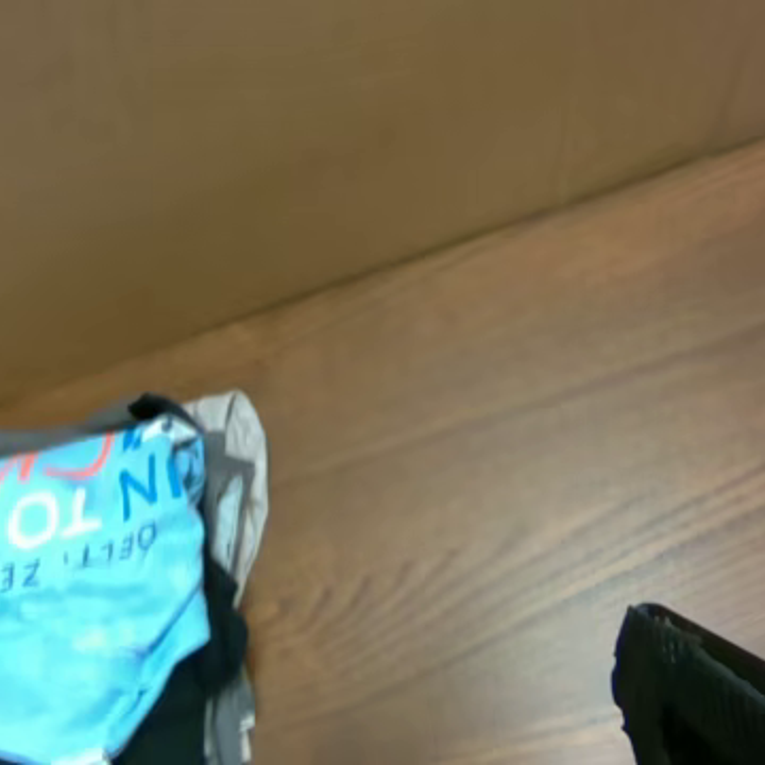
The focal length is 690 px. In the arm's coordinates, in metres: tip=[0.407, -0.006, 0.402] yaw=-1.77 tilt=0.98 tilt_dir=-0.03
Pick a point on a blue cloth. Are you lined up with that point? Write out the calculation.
Blue cloth: pixel (64, 528)
Where the gripper would land if it went straight down: (441, 734)
Offset right in the image ≈ -0.214 m
Offset up in the image ≈ 0.112 m
Image right, in the arm's axes = (cos(yaw), sin(yaw)) = (cos(-1.77), sin(-1.77)) = (-0.198, -0.980)
Image up, in the arm's axes = (-sin(yaw), cos(yaw)) = (0.980, -0.198)
Move = offset right · image right + offset up · image up = -0.214 · (-0.198, -0.980) + 0.112 · (0.980, -0.198) = (0.152, 0.188) m
New position = tip + move = (0.407, -0.006) + (0.152, 0.188) = (0.559, 0.182) m
Length of the move = √(0.152² + 0.188²) = 0.242 m
Lined up (within 0.02 m)? 0.242 ≥ 0.02, so no
